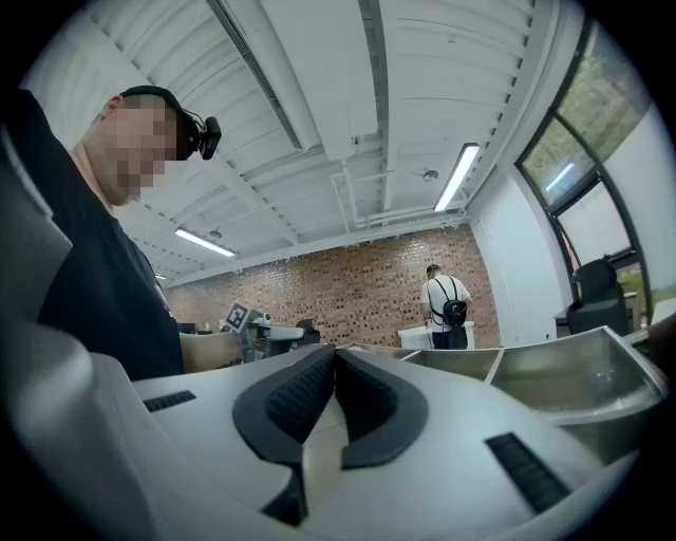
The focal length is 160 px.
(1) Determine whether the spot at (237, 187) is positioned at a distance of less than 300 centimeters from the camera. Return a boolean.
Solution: True
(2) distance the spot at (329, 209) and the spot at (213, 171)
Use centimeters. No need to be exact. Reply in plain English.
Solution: About 181 centimeters.
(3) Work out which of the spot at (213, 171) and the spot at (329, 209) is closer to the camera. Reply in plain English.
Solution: That's the spot at (213, 171).
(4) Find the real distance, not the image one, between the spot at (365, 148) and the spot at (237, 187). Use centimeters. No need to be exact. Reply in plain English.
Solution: Estimated: 168 centimeters.
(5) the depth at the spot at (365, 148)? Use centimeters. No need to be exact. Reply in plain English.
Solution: Maybe 165 centimeters.
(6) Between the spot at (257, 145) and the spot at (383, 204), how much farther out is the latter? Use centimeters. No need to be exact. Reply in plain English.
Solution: Looks like 104 centimeters.
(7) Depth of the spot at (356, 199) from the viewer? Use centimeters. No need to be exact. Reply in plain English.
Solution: 251 centimeters from the camera.
